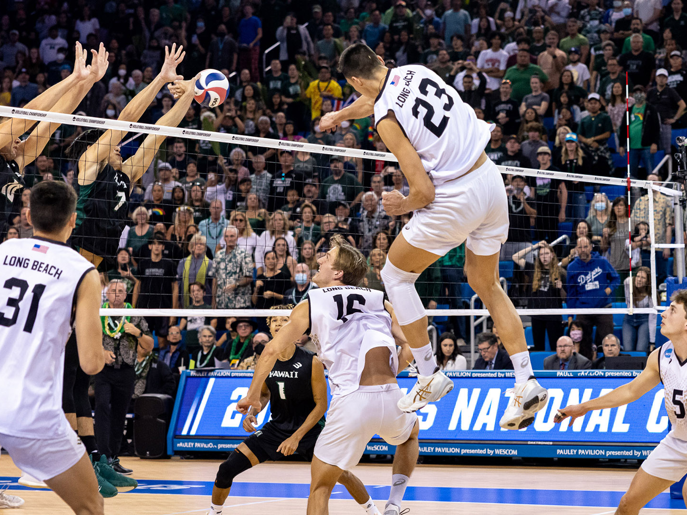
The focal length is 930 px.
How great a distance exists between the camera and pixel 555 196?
546 inches

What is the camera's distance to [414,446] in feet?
22.4

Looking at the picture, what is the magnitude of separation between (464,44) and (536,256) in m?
8.56

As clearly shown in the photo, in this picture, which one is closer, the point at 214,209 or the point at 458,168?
the point at 458,168

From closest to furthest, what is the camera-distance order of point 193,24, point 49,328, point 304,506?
point 49,328, point 304,506, point 193,24

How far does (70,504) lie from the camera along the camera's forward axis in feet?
14.1

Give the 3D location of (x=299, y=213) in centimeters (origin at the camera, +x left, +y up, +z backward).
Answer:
(64, 65, -1362)

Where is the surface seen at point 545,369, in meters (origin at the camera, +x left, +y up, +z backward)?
(-2.65, -1.47, -12.15)

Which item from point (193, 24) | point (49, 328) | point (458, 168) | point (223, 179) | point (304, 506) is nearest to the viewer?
point (49, 328)

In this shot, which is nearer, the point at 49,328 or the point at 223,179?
the point at 49,328

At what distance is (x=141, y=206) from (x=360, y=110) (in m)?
7.91

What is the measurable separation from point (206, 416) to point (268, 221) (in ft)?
9.66

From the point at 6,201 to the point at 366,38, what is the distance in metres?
13.7

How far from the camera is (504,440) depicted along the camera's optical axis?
37.4 ft

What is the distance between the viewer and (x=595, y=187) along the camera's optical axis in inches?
601

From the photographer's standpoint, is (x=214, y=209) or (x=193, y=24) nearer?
(x=214, y=209)

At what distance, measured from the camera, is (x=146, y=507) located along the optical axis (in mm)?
8121

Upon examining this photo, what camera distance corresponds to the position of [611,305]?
12.5 m

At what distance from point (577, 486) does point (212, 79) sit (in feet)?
17.7

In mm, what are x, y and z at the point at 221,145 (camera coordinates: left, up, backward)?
(2342, 2159, -17839)

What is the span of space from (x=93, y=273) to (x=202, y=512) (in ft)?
13.3

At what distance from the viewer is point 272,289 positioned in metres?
12.6

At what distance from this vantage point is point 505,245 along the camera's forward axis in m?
12.6
